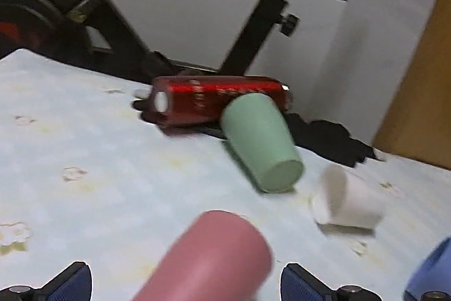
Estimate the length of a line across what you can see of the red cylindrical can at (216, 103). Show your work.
True size ~ 5.8 cm
Edge pixels: (215, 75), (218, 122)
Size in the image = sqrt((218 - 215)**2 + (122 - 75)**2) = 47 px
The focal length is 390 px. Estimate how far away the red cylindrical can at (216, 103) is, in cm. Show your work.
Depth = focal length * true size / size in the image = 390 * 5.8 / 47 = 48.1 cm
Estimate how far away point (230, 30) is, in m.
1.098
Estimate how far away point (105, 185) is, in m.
0.366
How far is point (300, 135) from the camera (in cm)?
53.3
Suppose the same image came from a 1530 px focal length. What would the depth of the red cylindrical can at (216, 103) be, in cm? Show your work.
Depth = focal length * true size / size in the image = 1530 * 5.8 / 47 = 188.8 cm
